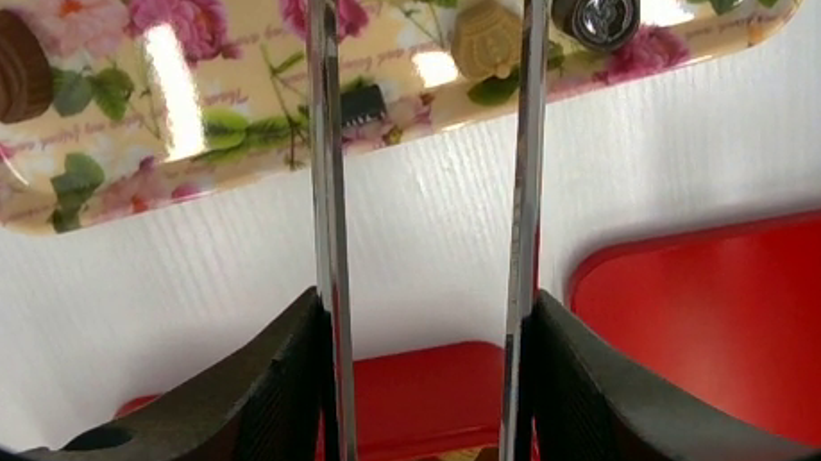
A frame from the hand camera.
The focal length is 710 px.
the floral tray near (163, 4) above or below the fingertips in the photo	Above
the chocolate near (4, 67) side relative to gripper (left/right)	Left
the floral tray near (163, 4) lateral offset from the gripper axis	8.7 centimetres to the left
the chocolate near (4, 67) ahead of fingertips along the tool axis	9.9 centimetres
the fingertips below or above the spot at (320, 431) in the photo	Above
